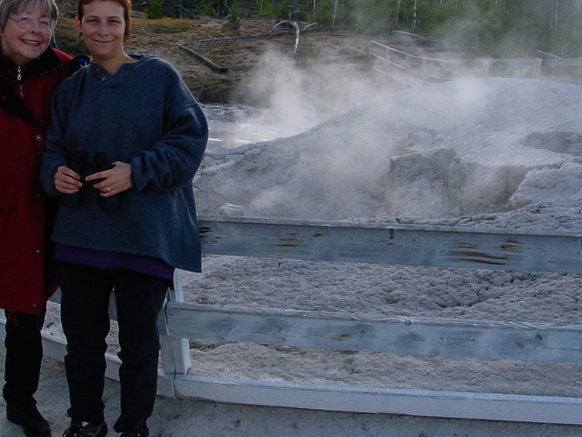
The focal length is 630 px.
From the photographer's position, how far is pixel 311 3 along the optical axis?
120 ft

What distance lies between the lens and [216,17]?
35571 millimetres

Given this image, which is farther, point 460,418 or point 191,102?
point 460,418

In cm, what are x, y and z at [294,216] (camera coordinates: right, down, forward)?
(4, -3, 870)

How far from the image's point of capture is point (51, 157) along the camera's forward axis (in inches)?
93.1

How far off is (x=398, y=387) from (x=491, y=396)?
1.44 feet

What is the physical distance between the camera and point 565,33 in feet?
82.3

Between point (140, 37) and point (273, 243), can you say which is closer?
point (273, 243)

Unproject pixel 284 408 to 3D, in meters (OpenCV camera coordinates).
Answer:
(-0.03, 0.90, 3.06)

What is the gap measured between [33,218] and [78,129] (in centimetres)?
45

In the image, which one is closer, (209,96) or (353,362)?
(353,362)

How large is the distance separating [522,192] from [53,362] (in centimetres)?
493

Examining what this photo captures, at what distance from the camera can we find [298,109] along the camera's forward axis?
19105 millimetres

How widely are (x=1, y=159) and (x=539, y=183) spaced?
18.1 feet

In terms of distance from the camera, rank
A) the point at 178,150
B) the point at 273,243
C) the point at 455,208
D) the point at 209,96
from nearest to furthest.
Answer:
the point at 178,150 → the point at 273,243 → the point at 455,208 → the point at 209,96

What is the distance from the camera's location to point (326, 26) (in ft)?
90.4

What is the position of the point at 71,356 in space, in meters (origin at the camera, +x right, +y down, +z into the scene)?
(-0.92, 0.58, 2.61)

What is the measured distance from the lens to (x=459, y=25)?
909 inches

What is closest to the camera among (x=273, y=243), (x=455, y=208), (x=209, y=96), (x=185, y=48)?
(x=273, y=243)

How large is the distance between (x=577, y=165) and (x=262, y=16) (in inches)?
1069

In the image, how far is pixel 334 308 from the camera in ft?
15.0

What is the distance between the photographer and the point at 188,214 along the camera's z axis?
2.54 meters

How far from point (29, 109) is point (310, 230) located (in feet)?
4.21
